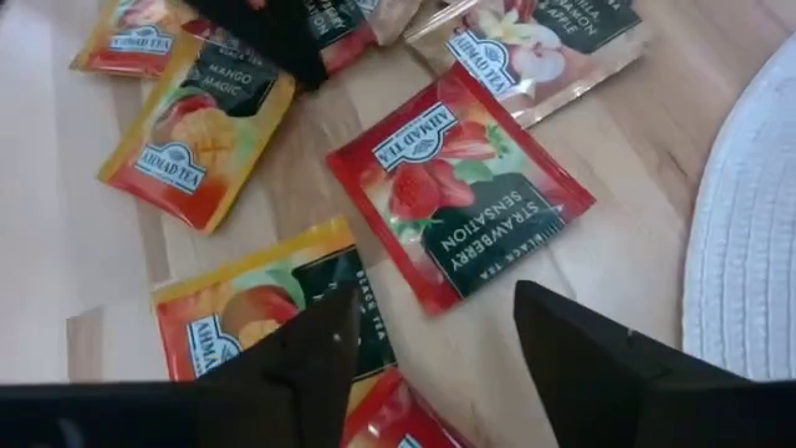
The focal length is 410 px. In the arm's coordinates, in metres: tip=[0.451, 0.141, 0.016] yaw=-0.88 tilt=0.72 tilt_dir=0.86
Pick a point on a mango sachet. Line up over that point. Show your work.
Mango sachet: at (199, 131)
Going straight down, the gripper lands at: (442, 307)
Gap right in the picture ≈ -0.095 m
Gap up in the picture ≈ 0.072 m
Picture right, in the arm's axes = (cos(yaw), sin(yaw)) = (cos(-0.88), sin(-0.88)) = (0.637, -0.771)
Picture up, in the arm's axes = (-sin(yaw), cos(yaw)) = (0.771, 0.637)
Move = gap right * picture right + gap up * picture up = -0.095 * (0.637, -0.771) + 0.072 * (0.771, 0.637) = (-0.005, 0.119) m
Target = tip + move = (0.451, 0.141) + (-0.005, 0.119) = (0.446, 0.260) m
Distance to move = sqrt((-0.005)^2 + 0.119^2) = 0.119 m
Lined up before the move (within 0.02 m)? 0.119 >= 0.02, so no
